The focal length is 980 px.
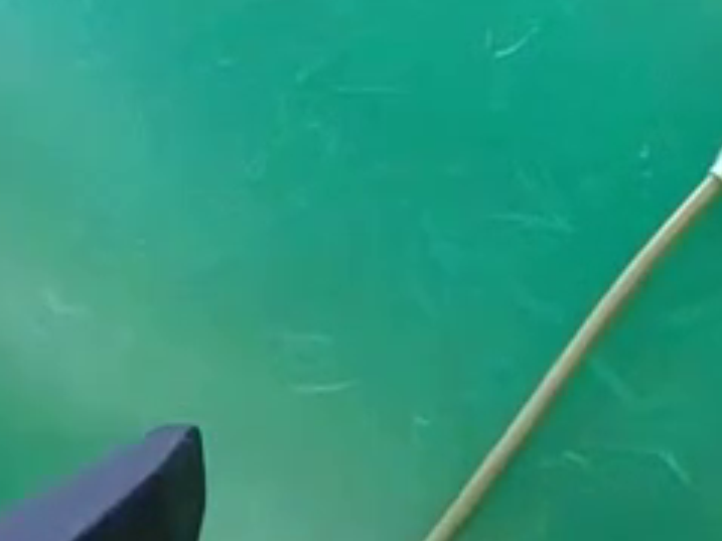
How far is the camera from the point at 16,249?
32.9 centimetres

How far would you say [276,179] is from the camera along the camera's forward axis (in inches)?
12.22

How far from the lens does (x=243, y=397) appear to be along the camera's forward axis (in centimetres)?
29.1

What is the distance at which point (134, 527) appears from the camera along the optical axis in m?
0.087

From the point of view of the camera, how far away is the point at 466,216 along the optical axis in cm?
28.9

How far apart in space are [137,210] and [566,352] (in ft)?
0.471

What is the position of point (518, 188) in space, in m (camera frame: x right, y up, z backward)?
(0.047, 0.024, -0.287)

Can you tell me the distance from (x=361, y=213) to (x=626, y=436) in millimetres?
103

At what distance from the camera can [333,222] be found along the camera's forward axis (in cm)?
30.1

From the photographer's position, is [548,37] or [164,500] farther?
[548,37]

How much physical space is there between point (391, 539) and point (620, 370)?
7.8cm

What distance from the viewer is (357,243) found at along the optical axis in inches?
11.66

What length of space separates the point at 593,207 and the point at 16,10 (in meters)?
0.215

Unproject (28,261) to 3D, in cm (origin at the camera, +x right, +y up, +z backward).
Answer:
(-10.5, 0.3, -32.6)

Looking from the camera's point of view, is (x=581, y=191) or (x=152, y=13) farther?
(x=152, y=13)

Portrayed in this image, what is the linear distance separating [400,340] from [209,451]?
2.53 inches

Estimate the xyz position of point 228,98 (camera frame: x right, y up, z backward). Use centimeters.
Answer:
(-4.2, 5.5, -32.4)

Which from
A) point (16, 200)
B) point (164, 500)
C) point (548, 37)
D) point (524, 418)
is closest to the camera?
point (164, 500)

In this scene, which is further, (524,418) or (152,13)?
(152,13)

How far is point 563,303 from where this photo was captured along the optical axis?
0.273 m

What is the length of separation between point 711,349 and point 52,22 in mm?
245

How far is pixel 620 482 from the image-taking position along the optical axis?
0.254 m

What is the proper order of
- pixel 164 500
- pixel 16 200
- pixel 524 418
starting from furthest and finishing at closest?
pixel 16 200, pixel 524 418, pixel 164 500
